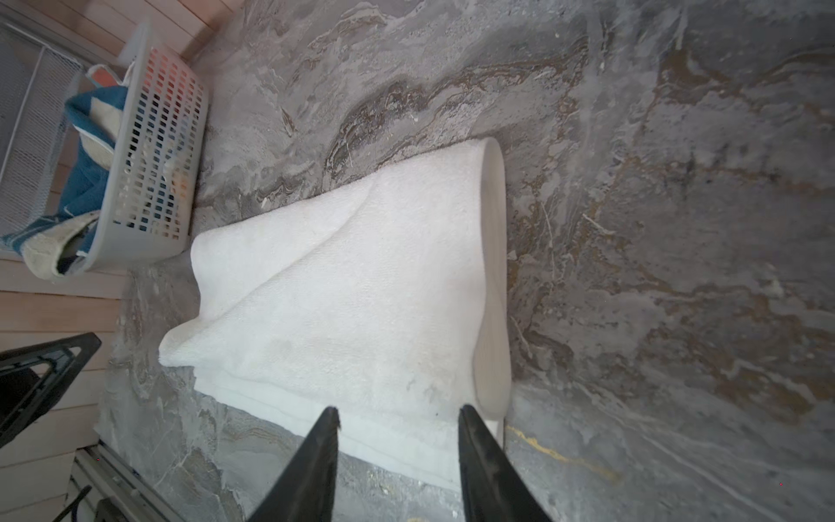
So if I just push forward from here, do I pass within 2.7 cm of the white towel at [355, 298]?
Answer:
nope
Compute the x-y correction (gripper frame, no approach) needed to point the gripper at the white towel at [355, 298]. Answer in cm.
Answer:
It's 2.8 cm left and 3.0 cm down in the gripper's frame.
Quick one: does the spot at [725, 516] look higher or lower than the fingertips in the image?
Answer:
In the image, the spot at [725, 516] appears lower than the fingertips.
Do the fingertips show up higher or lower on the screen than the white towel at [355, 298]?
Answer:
In the image, the fingertips appear lower than the white towel at [355, 298].
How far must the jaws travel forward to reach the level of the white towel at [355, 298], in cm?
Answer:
That'd be 11.0 cm.
